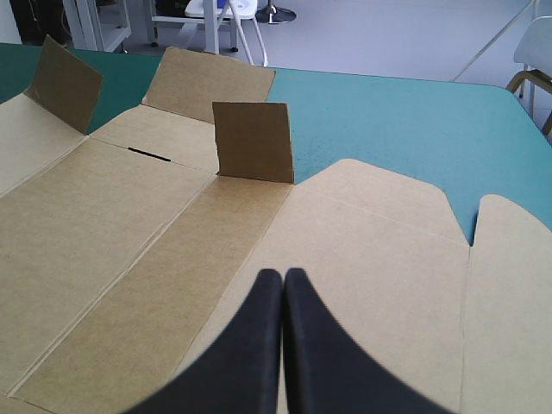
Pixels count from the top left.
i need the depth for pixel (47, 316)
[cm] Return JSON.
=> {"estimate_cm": 32.9}
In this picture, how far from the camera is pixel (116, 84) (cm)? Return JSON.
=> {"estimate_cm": 67.0}
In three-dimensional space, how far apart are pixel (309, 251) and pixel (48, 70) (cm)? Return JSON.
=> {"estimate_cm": 41.0}
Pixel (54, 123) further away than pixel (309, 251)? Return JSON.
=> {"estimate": true}
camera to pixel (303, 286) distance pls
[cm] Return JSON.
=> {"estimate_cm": 10.5}
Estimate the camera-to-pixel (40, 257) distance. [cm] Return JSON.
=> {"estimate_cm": 37.6}
